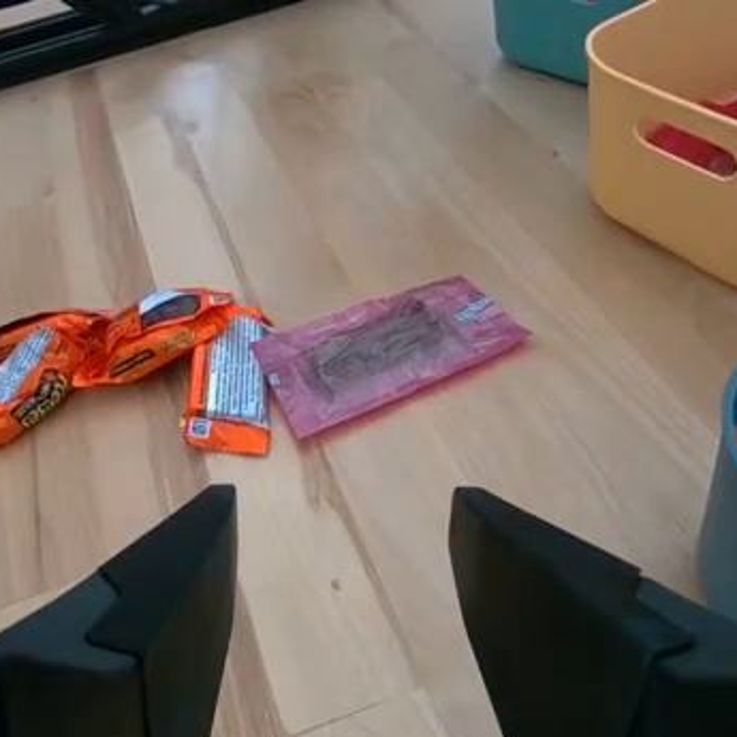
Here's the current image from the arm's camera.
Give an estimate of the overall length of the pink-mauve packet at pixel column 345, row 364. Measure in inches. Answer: I'd say 4.3 inches.
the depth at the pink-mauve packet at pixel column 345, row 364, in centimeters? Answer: It's 31.0 centimeters away.
